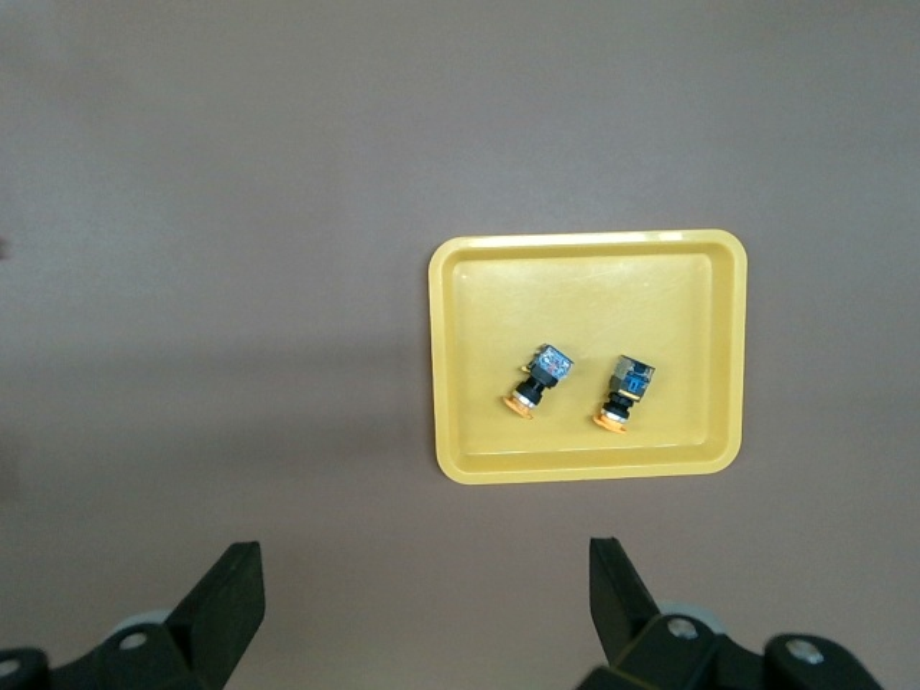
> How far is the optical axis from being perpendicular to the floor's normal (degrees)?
82
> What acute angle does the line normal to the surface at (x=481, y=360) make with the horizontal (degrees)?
89
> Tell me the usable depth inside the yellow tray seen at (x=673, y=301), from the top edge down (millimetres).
24
